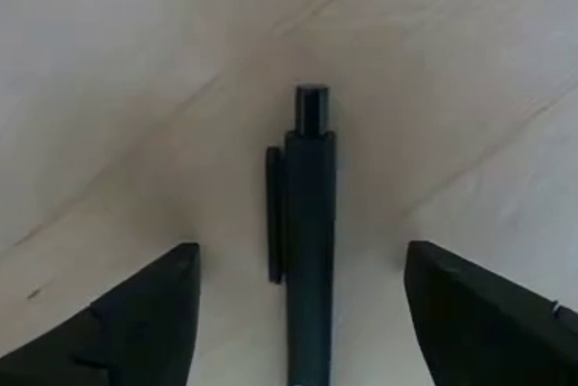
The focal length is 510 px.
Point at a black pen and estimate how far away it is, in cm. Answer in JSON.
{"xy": [300, 166], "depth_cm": 9.9}
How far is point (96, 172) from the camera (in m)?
0.105
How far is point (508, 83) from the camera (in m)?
0.101
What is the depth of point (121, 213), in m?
0.108
